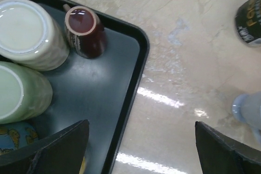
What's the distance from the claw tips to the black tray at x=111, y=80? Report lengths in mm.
Looks like 212 mm.
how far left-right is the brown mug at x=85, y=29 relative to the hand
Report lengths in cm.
About 8.2 cm left, I think.
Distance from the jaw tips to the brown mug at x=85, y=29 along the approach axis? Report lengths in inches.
6.1 in more.
